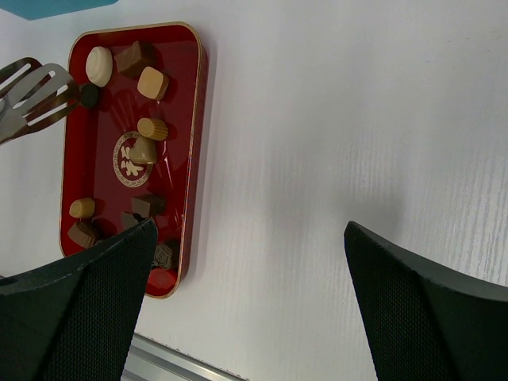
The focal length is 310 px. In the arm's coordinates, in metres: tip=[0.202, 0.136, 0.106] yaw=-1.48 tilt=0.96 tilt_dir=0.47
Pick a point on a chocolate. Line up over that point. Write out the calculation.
Chocolate: at (138, 55)
Where the gripper would land: (308, 213)
Offset right in the picture ≈ -0.149 m
Offset up in the picture ≈ 0.135 m
Picture right, in the arm's axes = (cos(yaw), sin(yaw)) = (cos(-1.48), sin(-1.48)) = (0.091, -0.996)
Picture up, in the arm's axes = (-sin(yaw), cos(yaw)) = (0.996, 0.091)
Move = offset right × picture right + offset up × picture up = -0.149 × (0.091, -0.996) + 0.135 × (0.996, 0.091) = (0.121, 0.161) m
Target = tip + move = (0.202, 0.136) + (0.121, 0.161) = (0.323, 0.297) m
Distance to move = √(0.121² + 0.161²) = 0.201 m
Lined up before moving (within 0.02 m)? 0.201 ≥ 0.02, so no
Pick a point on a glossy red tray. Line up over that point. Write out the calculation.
Glossy red tray: at (99, 174)
Where the gripper would land: (308, 213)
Offset right in the picture ≈ -0.226 m
Offset up in the picture ≈ 0.032 m
Picture right, in the arm's axes = (cos(yaw), sin(yaw)) = (cos(-1.48), sin(-1.48)) = (0.091, -0.996)
Picture up, in the arm's axes = (-sin(yaw), cos(yaw)) = (0.996, 0.091)
Move = offset right × picture right + offset up × picture up = -0.226 × (0.091, -0.996) + 0.032 × (0.996, 0.091) = (0.011, 0.228) m
Target = tip + move = (0.202, 0.136) + (0.011, 0.228) = (0.213, 0.364) m
Distance to move = √(0.011² + 0.228²) = 0.228 m
Lined up before moving (within 0.02 m)? 0.228 ≥ 0.02, so no
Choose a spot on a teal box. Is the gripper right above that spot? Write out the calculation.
Teal box: at (34, 12)
Where the gripper would land: (308, 213)
Offset right in the picture ≈ -0.311 m
Offset up in the picture ≈ 0.213 m
Picture right, in the arm's axes = (cos(yaw), sin(yaw)) = (cos(-1.48), sin(-1.48)) = (0.091, -0.996)
Picture up, in the arm's axes = (-sin(yaw), cos(yaw)) = (0.996, 0.091)
Move = offset right × picture right + offset up × picture up = -0.311 × (0.091, -0.996) + 0.213 × (0.996, 0.091) = (0.184, 0.329) m
Target = tip + move = (0.202, 0.136) + (0.184, 0.329) = (0.386, 0.465) m
Distance to move = √(0.184² + 0.329²) = 0.377 m
Lined up (within 0.02 m)? 0.377 ≥ 0.02, so no
